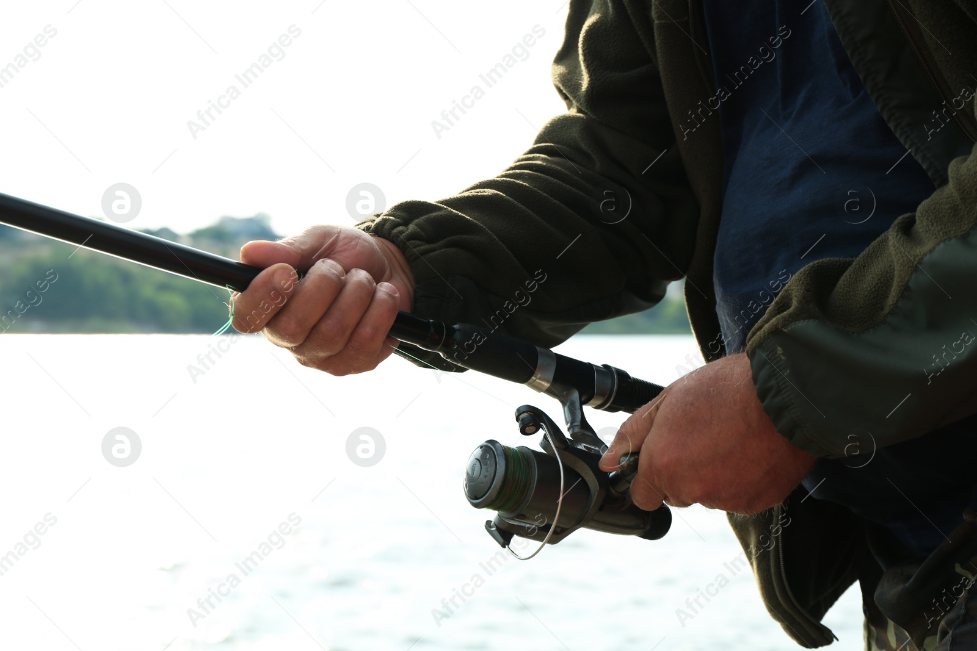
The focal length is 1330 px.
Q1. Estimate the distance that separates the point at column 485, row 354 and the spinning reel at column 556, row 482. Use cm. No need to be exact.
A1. Estimated: 10 centimeters.

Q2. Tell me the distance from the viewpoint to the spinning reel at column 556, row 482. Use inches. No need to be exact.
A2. The spinning reel at column 556, row 482 sits about 34 inches away.

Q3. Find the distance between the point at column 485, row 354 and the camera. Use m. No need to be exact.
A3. Roughly 0.90 meters.

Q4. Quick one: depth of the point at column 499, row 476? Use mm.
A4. About 857 millimeters.

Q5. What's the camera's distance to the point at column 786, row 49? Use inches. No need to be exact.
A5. Around 34 inches.

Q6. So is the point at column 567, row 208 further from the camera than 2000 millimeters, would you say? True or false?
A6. false

